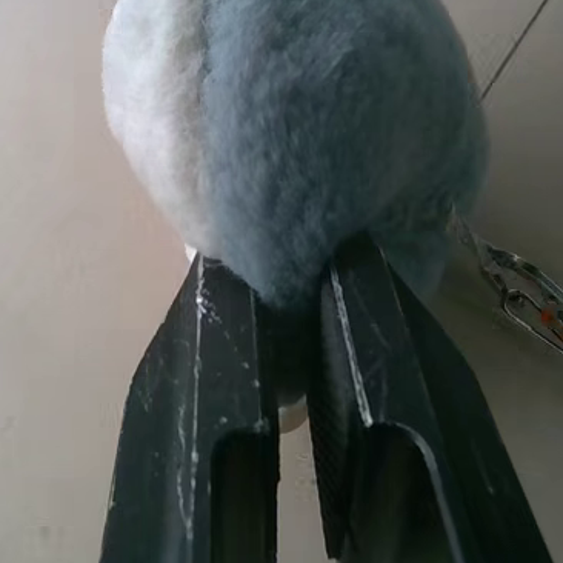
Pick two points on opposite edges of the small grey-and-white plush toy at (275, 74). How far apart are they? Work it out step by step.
Real span ≈ 5.3 cm
Edges: (103, 74), (471, 74)
Apparent span = 471 - 103 = 368 px
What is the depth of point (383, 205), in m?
0.08
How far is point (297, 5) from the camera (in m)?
0.07
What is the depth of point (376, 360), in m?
0.06
